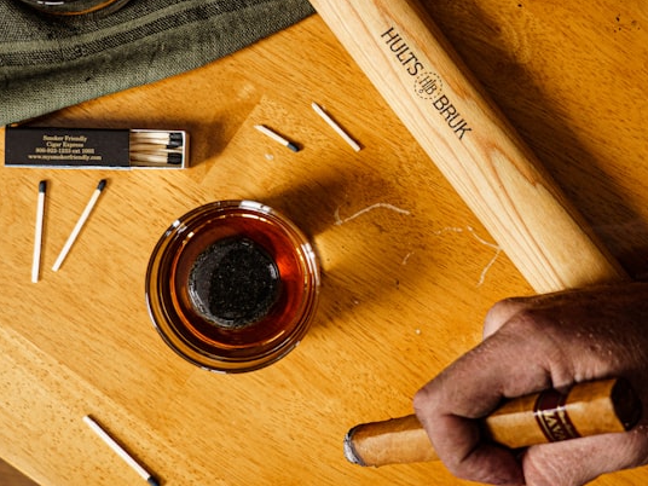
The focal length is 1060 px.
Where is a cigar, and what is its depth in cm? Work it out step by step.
Location: (509, 422)
Edges: (345, 451), (640, 400)
Span in the image = √((640 − 345)² + (451 − 400)²) = 299 px
Actual span ≈ 11.3 cm
Depth = focal length × actual span ÷ span in the image = 1060 × 11.3 ÷ 299 = 40.1 cm
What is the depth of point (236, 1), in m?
0.498
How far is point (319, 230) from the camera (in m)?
0.503
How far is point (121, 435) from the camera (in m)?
0.504
